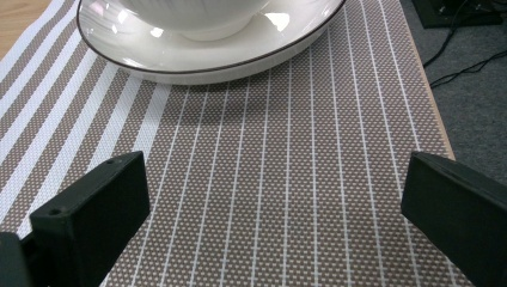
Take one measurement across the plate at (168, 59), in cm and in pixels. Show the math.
Real size ≈ 12.8 cm
Edge pixels: (86, 42), (311, 42)
Size in pixels = 311 − 86 = 225 px
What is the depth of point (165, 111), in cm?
15.9
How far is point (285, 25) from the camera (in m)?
0.178
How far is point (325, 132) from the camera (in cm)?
13.9
